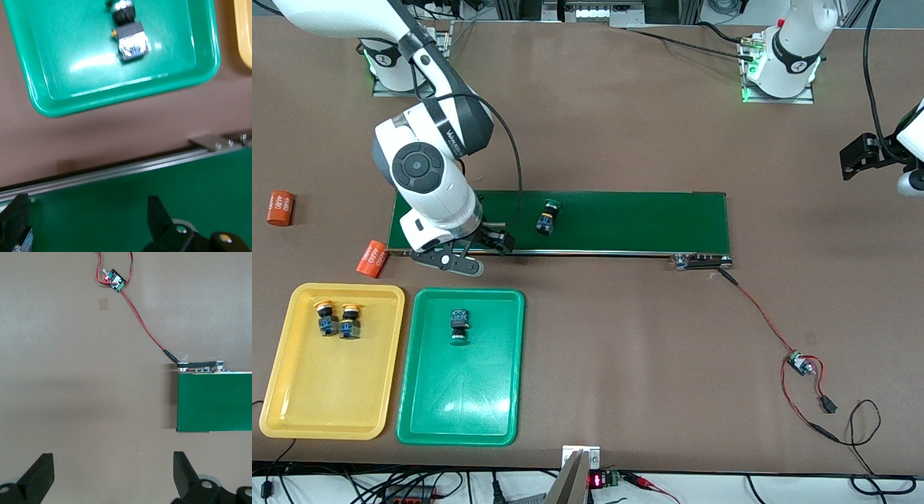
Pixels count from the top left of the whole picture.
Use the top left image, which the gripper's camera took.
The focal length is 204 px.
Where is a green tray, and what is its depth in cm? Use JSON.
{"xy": [40, 78], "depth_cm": 27.5}
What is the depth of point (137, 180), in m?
0.23
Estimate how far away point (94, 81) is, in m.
0.28
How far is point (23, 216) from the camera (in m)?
0.14
